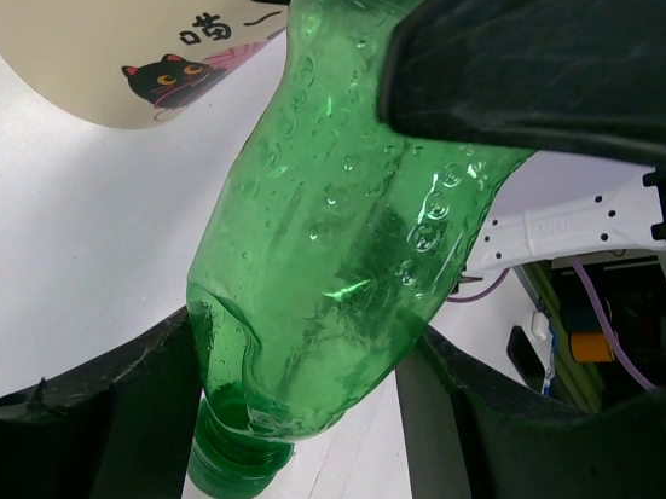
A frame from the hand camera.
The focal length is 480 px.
<question>distance the surface at [383, 357] and the surface at [138, 404]
I need it in m.</question>
<answer>0.055m</answer>
<question>Next: the surface at [291, 341] or the surface at [490, 359], which is closer to the camera?</question>
<answer>the surface at [291, 341]</answer>
<question>Say the depth of the surface at [45, 440]. I need it in m.</question>
<answer>0.059m</answer>
<question>Is the surface at [163, 437] farther from the camera than the surface at [271, 90], or is it the other way around?</question>
<answer>the surface at [271, 90]</answer>
<question>Determine whether the surface at [383, 357] is positioned farther from the camera than the surface at [138, 404]. Write 1 for yes and 0 for no.</question>
<answer>1</answer>
